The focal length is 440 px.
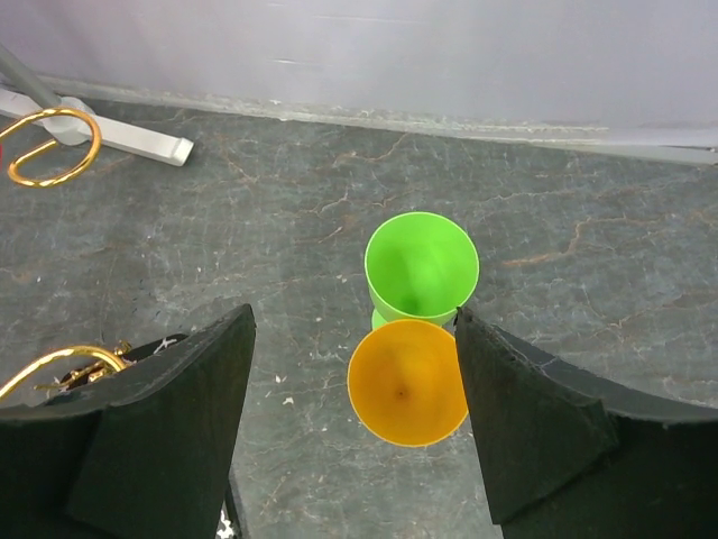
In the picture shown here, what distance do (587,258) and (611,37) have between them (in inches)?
8.84

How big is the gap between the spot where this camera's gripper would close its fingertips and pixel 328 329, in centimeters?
32.8

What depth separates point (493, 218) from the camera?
515mm

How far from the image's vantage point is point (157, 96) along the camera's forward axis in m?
0.59

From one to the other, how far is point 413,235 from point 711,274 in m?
0.37

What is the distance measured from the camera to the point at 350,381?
0.29 meters

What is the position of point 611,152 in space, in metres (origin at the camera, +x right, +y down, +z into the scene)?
(0.317, -0.148, 0.542)

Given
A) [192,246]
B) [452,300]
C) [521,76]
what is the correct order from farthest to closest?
[192,246]
[521,76]
[452,300]

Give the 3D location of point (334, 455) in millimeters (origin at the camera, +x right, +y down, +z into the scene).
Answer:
(-23, 180, 427)

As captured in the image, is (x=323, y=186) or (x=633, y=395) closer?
(x=633, y=395)

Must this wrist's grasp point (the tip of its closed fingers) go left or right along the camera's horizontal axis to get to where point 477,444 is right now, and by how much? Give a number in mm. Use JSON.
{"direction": "right", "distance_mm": 35}

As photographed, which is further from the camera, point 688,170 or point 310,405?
point 688,170

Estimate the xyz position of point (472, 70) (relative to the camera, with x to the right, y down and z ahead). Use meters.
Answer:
(0.124, -0.218, 0.474)

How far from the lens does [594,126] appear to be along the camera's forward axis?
0.54 meters

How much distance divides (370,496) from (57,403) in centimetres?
39.5

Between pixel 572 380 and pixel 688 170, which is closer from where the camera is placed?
pixel 572 380

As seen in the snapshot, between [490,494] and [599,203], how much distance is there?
1.630 feet

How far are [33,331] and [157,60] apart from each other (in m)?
0.35

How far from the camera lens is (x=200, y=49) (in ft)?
1.64

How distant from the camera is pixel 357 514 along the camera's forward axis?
1.336 feet

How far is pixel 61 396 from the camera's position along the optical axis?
7.8 centimetres

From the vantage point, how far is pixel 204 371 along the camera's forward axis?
0.10 meters

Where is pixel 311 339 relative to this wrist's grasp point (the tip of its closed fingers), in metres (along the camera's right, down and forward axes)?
(-0.049, 0.057, 0.320)

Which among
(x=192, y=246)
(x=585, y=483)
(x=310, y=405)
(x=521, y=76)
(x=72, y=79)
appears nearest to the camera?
(x=585, y=483)

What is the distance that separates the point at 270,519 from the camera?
40.8 cm

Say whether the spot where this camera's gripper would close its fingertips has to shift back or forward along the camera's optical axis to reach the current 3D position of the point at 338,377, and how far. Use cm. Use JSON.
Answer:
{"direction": "forward", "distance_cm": 30.5}

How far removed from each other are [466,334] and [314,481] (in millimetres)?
347
